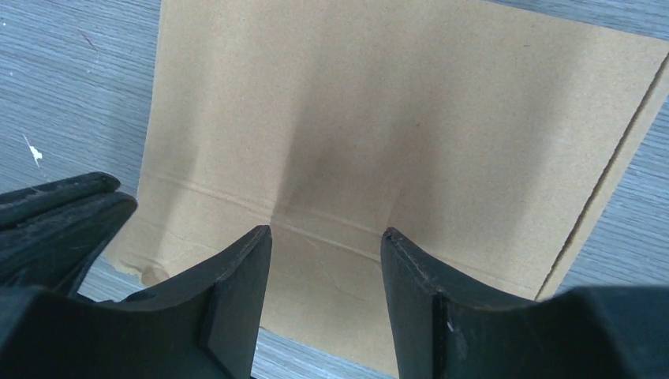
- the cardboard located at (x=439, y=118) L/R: right
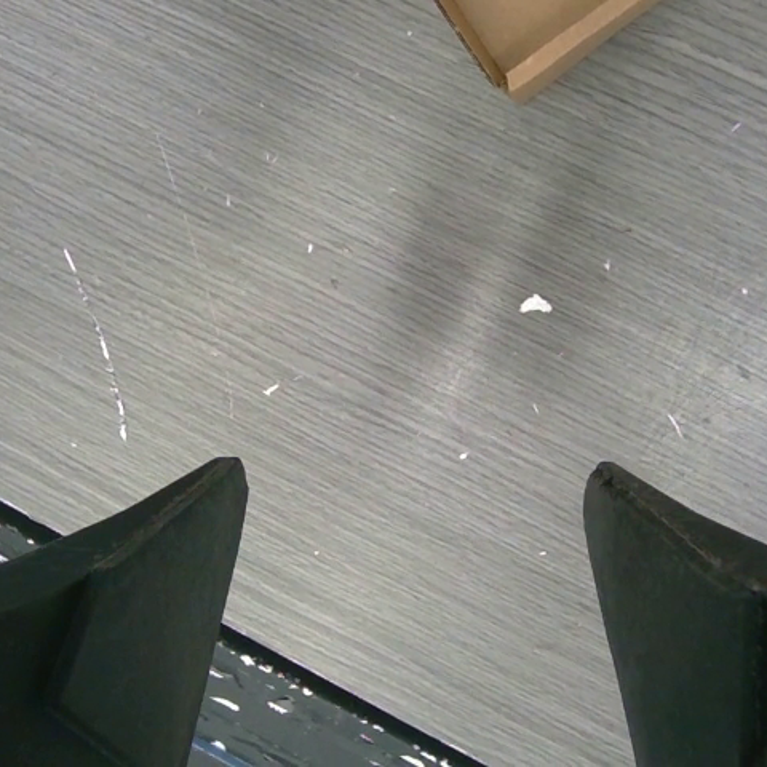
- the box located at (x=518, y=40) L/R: right
